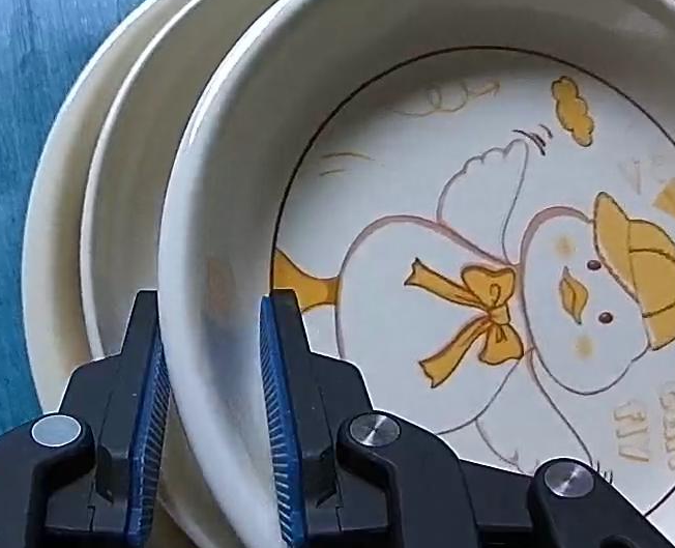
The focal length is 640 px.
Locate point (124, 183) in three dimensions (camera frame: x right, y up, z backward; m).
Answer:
(-0.044, 0.018, -0.126)

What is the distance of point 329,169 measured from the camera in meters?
0.150

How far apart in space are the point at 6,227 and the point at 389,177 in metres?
0.099

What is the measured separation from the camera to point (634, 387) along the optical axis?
155mm

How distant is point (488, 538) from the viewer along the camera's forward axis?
0.254ft

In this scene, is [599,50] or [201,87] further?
[599,50]

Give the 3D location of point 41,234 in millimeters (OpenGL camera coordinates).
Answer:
(-59, 7, -119)

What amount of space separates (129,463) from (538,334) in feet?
0.359

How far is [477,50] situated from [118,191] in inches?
4.35

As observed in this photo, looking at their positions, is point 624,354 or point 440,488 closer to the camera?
point 440,488

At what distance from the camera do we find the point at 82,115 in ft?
0.416

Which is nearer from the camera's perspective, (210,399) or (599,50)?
(210,399)

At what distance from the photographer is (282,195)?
0.466 ft

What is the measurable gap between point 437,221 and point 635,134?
0.075m

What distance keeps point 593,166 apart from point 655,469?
8.6 cm

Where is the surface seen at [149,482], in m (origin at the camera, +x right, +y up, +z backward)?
(-0.024, -0.029, -0.082)

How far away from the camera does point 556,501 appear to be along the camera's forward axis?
75mm

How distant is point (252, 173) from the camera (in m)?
0.133

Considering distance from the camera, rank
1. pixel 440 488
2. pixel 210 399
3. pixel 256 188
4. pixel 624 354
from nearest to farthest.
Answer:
pixel 440 488
pixel 210 399
pixel 256 188
pixel 624 354

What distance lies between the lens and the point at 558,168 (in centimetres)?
17.0

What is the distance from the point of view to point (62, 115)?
0.126m

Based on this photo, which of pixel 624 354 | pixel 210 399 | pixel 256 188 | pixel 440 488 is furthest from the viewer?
pixel 624 354

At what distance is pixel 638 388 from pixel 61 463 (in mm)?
140
